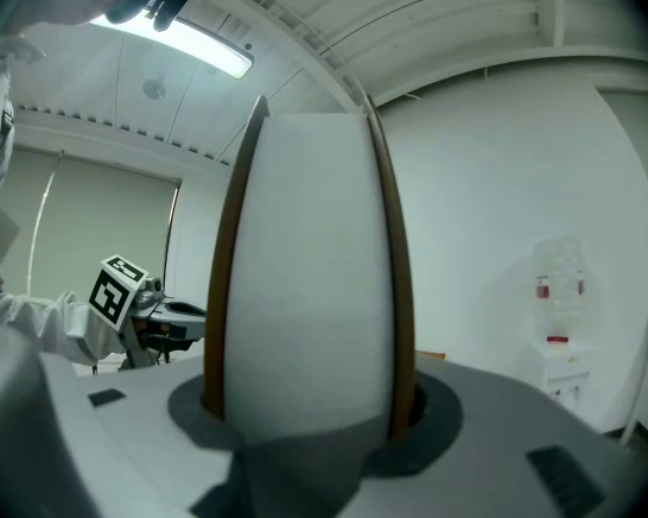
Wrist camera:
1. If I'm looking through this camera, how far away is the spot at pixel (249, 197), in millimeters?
73
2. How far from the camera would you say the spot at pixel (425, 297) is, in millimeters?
1044
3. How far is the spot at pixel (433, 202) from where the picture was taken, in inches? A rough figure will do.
42
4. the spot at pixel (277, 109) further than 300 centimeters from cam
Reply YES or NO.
NO
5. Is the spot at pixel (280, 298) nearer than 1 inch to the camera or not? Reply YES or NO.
NO
